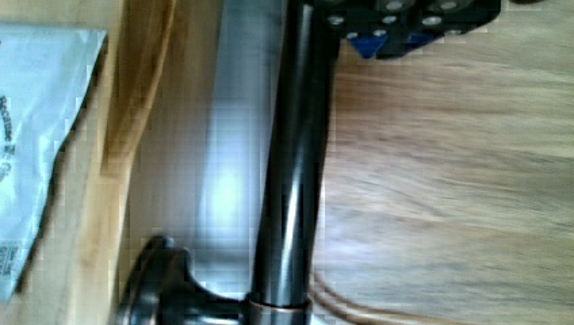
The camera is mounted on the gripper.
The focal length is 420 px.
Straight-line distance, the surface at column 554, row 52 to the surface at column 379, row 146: 10.6 cm.
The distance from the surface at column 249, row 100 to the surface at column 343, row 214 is 8.3 cm.
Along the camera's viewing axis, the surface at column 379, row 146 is 22.3 cm out.
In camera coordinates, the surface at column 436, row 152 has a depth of 22.1 cm.
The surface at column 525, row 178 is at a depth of 21.9 cm.
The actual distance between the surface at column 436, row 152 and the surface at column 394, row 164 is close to 2.3 cm.
